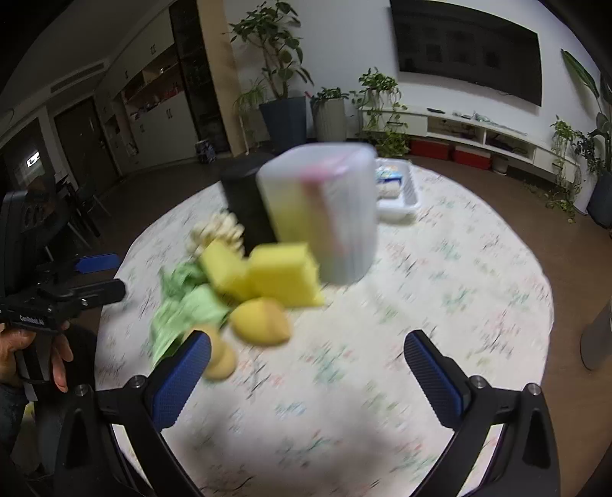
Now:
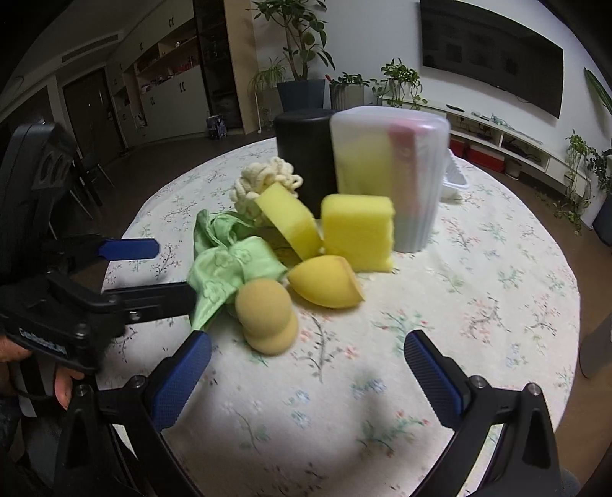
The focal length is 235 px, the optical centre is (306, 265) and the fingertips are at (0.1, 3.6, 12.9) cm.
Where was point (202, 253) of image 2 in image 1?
[163, 302]
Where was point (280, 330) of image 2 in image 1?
[216, 364]
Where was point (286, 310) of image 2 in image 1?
[220, 348]
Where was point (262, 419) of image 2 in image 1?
[209, 429]
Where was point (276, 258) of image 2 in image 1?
[221, 302]
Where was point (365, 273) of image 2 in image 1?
[299, 310]
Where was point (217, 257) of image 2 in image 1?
[169, 309]
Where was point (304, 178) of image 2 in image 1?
[246, 226]
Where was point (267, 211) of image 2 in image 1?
[207, 266]
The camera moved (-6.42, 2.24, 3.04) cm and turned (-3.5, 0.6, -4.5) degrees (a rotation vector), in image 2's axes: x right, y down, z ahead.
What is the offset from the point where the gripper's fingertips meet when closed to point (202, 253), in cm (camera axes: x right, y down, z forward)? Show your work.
In image 1: (163, 302)
Lens distortion: too large to triangulate
Estimated depth ≈ 14.0 cm
Right of the camera ≈ -6.7 cm
Down from the camera ≈ -0.8 cm
From the fingertips = (right, down, depth) - fingertips = (-6.7, -0.8, 14.0) - (0.1, 3.6, 12.9) = (-6.8, -4.4, 1.1) cm
Between the fingers? no
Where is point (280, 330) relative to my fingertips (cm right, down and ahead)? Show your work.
In image 1: (216, 364)
Lens distortion: too large to triangulate
Estimated depth ≈ 14.0 cm
Right of the camera = (x - centre x) * depth / focal length = (280 - 306) * 14.0 / 235 = -1.5 cm
Down from the camera = (y - centre y) * depth / focal length = (330 - 265) * 14.0 / 235 = 3.9 cm
From the fingertips = (right, down, depth) - fingertips = (-1.5, 3.9, 14.0) - (0.1, 3.6, 12.9) = (-1.6, 0.3, 1.1) cm
Between the fingers? maybe
